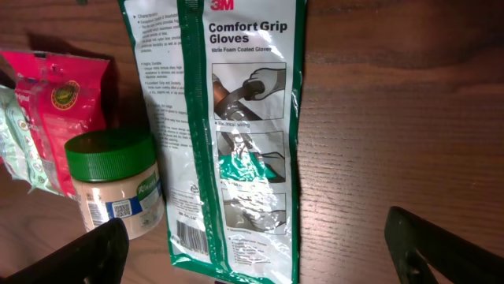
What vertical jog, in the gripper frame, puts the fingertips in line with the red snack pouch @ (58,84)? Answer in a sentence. On the wrist cam picture, the red snack pouch is away from where the fingers aim, vertically, by 0.9in up.
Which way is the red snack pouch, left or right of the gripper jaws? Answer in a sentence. To line up with the red snack pouch, the gripper must shift left.
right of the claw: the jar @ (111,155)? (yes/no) no
